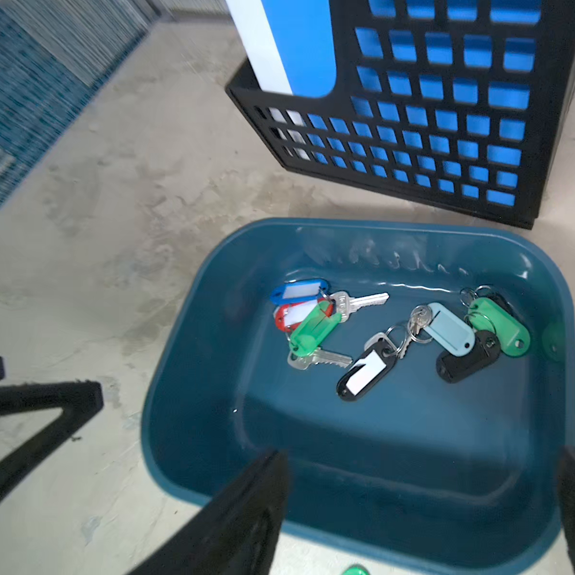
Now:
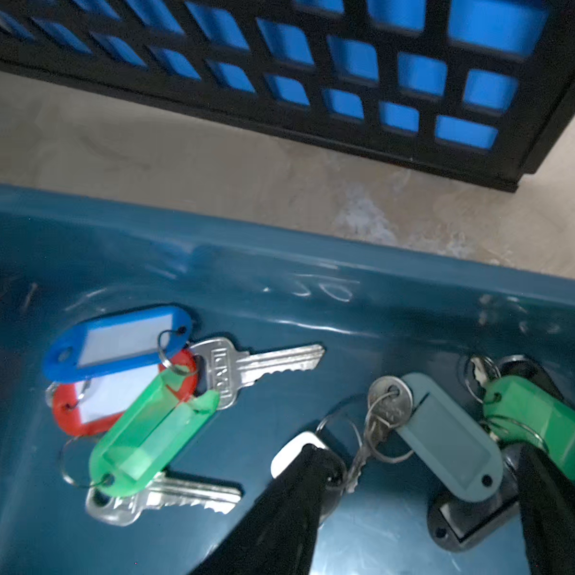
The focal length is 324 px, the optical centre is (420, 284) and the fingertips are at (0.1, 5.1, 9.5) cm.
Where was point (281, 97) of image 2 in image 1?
[418, 183]
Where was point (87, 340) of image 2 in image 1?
[286, 290]
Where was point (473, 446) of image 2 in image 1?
[461, 331]
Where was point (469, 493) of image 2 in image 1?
[458, 351]
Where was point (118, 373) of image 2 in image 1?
[299, 304]
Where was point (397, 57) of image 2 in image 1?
[469, 167]
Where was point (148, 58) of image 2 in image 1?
[367, 169]
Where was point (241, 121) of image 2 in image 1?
[397, 194]
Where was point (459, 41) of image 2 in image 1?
[492, 161]
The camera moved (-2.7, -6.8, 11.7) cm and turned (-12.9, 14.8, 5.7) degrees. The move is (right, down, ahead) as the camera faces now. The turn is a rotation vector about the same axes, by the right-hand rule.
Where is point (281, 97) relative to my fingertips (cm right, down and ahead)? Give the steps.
In image 1: (418, 183)
Lens distortion: small, but non-square pixels can throw off triangulation
Estimated depth ≈ 12.4 cm
Right of the camera ≈ -5.3 cm
Down from the camera ≈ -6.7 cm
From the fingertips = (right, down, depth) - fingertips = (-5.3, -6.7, 12.4) - (0.1, 5.1, 9.5) = (-5.4, -11.8, 2.9) cm
Between the fingers? no
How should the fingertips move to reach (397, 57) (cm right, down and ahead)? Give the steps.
In image 1: (469, 167)
Lens distortion: small, but non-square pixels can throw off triangulation
Estimated depth ≈ 9.4 cm
Right of the camera ≈ -0.7 cm
Down from the camera ≈ -6.1 cm
From the fingertips = (right, down, depth) - fingertips = (-0.7, -6.1, 9.4) - (0.1, 5.1, 9.5) = (-0.8, -11.2, -0.1) cm
Between the fingers? no
